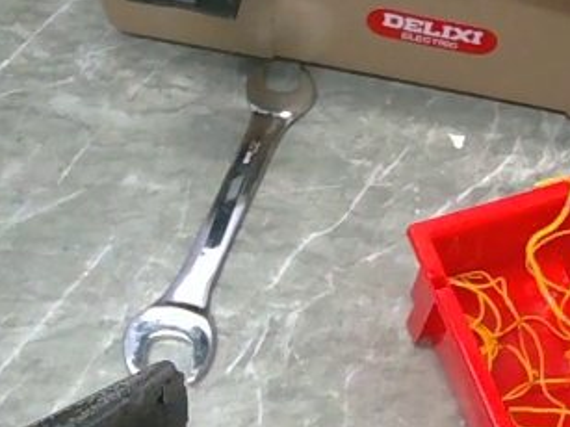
Please tell me the depth of the surface at (199, 71) as seen from the camera. [centimetres] Number only.
=> 54.9
What distance separates the surface at (548, 192) from the camera? [centimetres] Number only.
=> 42.3
Let me know the depth of the surface at (71, 355). [centimetres] Number only.
=> 46.1
How far away from the viewer does the surface at (132, 268) sit? [centimetres] Number only.
=> 48.5
If you stretched a string from the surface at (71, 355) straight to the surface at (353, 229), how long would it be? [centimetres] Number only.
=> 17.4
